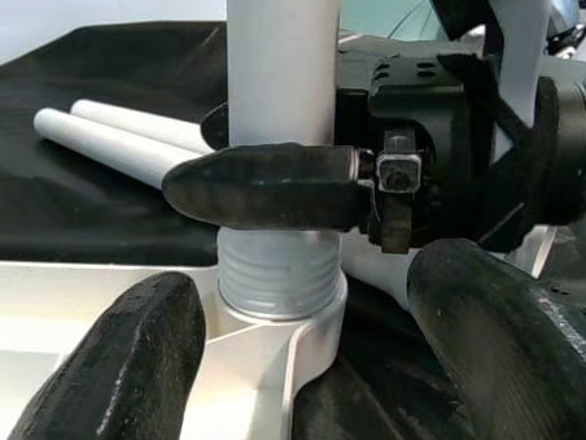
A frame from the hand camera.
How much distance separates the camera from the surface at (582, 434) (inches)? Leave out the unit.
2.3
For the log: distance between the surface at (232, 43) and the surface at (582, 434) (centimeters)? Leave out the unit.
13.0
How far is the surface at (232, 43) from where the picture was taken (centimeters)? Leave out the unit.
15.2
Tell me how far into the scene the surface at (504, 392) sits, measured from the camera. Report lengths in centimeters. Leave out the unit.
7.2
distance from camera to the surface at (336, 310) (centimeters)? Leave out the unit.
18.8
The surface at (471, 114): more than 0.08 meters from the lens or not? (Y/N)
Y
